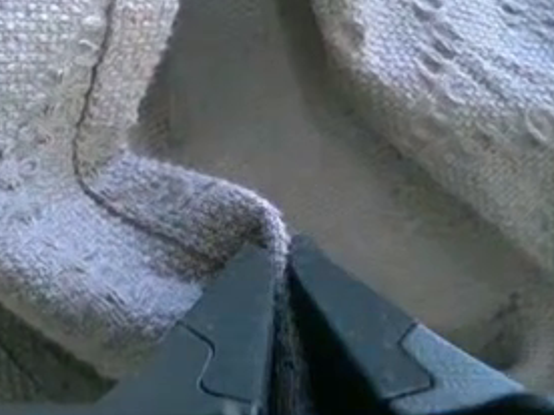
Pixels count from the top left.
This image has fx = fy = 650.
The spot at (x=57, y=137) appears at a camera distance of 9.8 cm.
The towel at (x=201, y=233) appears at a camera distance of 10.4 cm.
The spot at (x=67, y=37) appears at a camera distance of 9.3 cm.
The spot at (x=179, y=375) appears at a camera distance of 6.3 cm.
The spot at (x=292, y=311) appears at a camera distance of 9.1 cm.
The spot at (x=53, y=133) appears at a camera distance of 9.7 cm.
